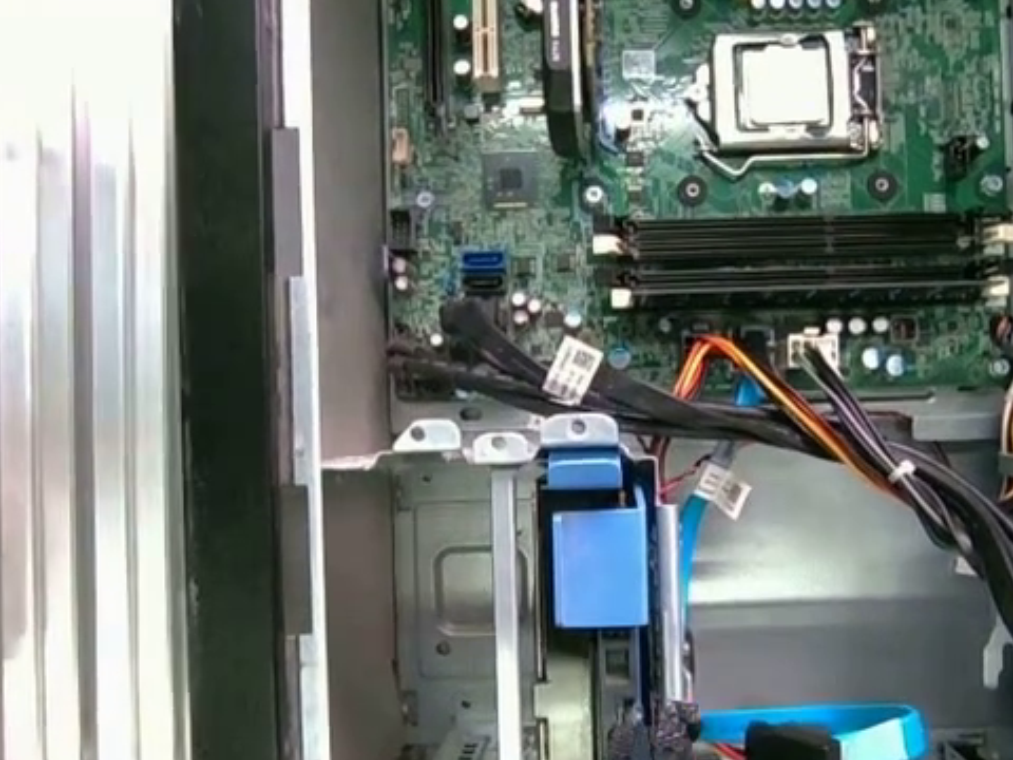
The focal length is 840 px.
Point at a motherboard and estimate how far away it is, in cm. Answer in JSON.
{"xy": [676, 127], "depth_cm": 32.8}
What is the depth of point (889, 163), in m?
0.328
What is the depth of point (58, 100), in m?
0.349
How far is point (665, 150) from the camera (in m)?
0.328
